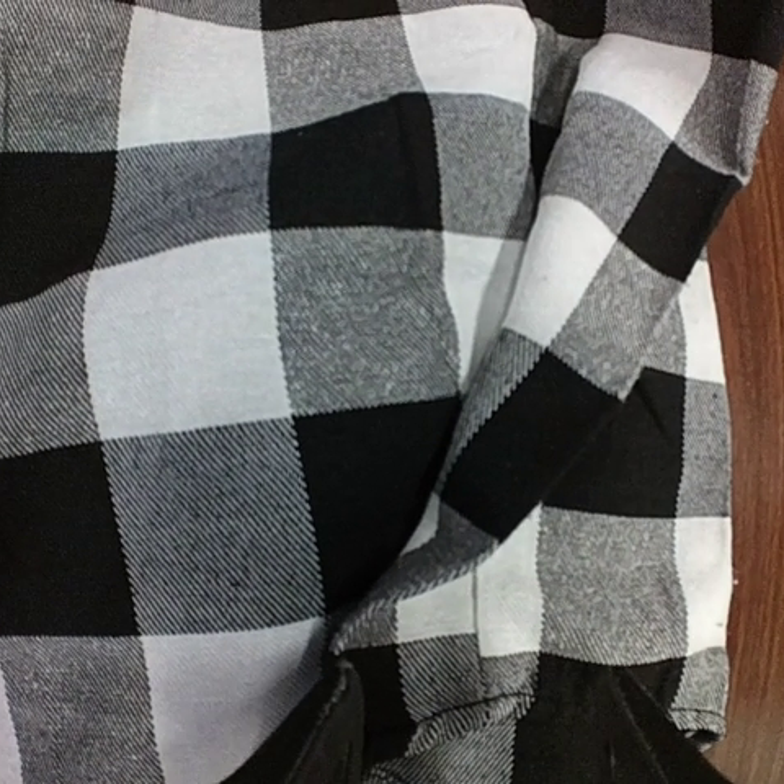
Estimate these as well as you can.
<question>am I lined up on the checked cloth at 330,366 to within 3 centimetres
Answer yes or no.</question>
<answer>no</answer>
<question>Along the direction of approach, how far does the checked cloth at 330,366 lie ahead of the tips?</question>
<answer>3.8 centimetres</answer>
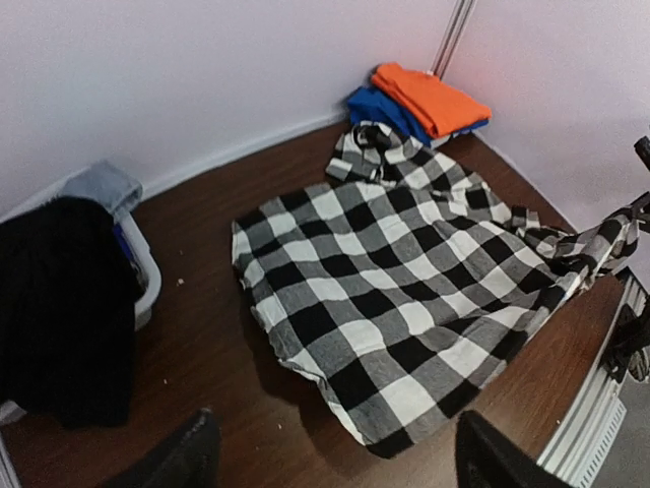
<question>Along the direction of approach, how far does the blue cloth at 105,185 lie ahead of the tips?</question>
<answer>29.7 centimetres</answer>
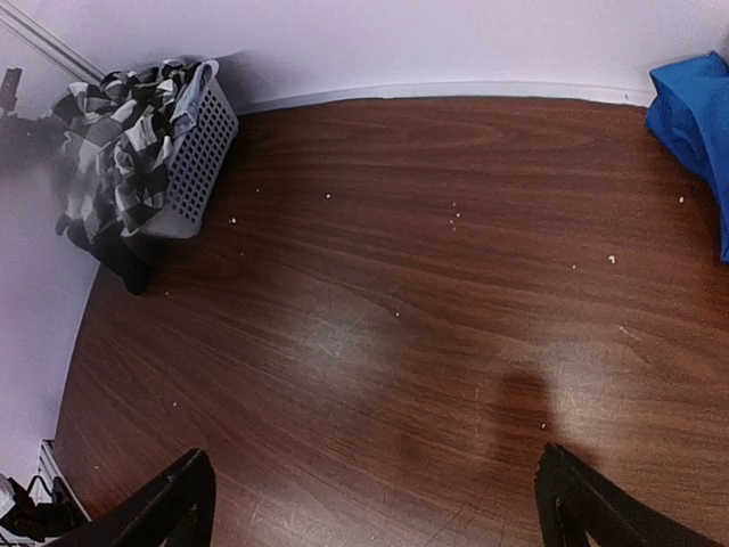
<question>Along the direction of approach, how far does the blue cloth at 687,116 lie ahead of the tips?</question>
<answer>17.0 centimetres</answer>
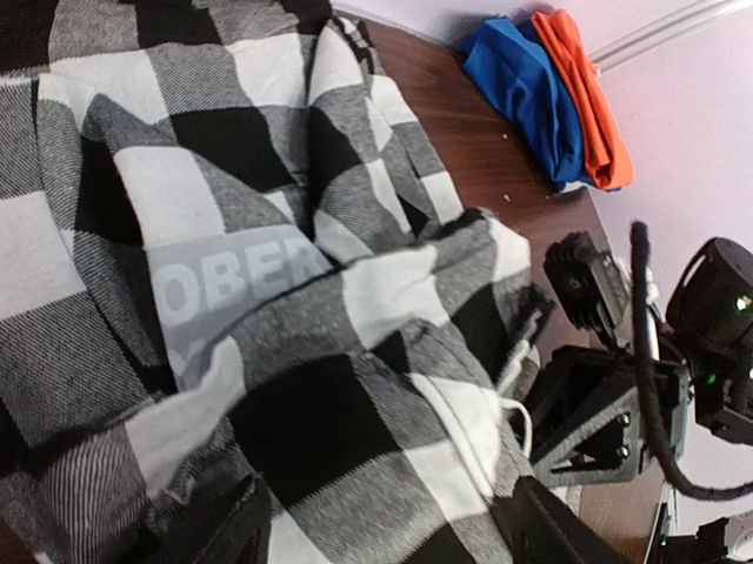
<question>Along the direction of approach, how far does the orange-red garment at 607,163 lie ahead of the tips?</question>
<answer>30.4 centimetres</answer>
